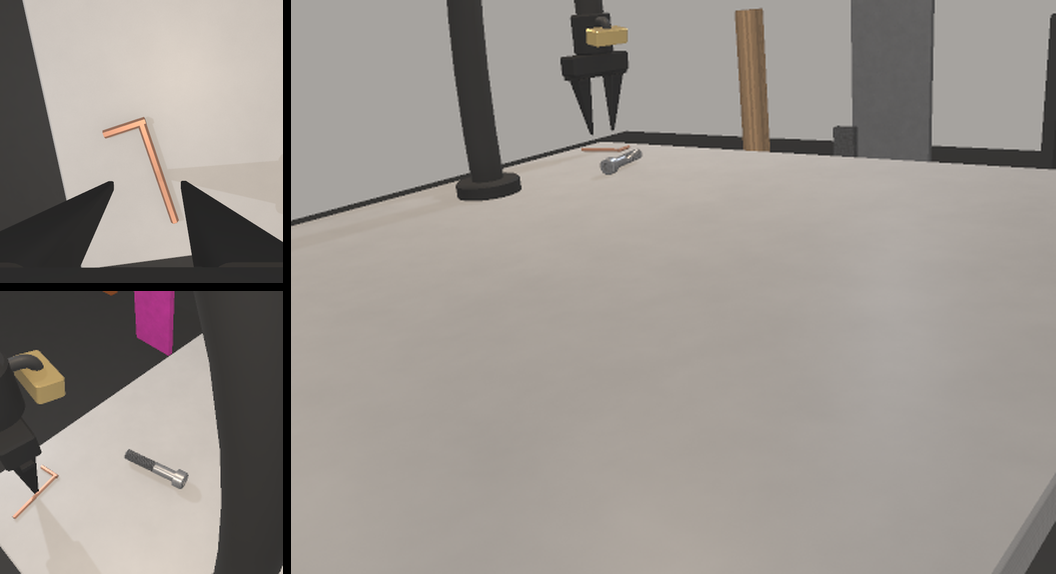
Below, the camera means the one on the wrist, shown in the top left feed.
| true distance the hex key at (152,157) to the spot at pixel (271,109) (m) | 0.091 |
| true distance the spot at pixel (10,147) to the spot at pixel (190,61) (m) | 1.187 |
| true distance the spot at pixel (198,168) to the spot at pixel (5,221) (m) | 1.319 |
| true distance the spot at pixel (241,121) to the spot at pixel (41,207) (m) | 1.223 |
| the spot at pixel (271,109) camera depth (m) | 0.166 |
| the hex key at (152,157) distance from lens (m) | 0.173 |
